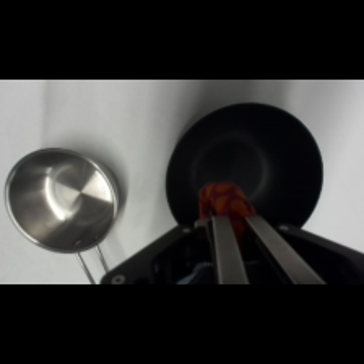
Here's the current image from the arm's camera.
> Let me know the depth of the surface at 306,116. A rough figure will do. Reply in plain English.
It's roughly 26 centimetres from the lens.
> Guess how far the surface at 7,157 is from the lens. A rough figure will do. Reply in plain English.
Approximately 27 centimetres.
> Please report the distance between the lens and the shiny steel cup at 62,197. A rough figure will do. Reply in plain English.
It's 28 centimetres away.
> Estimate, in the real 3D scene, the distance from the surface at 7,157 to the shiny steel cup at 62,197. A rough figure will do. Reply in plain English.
It's about 9 centimetres.
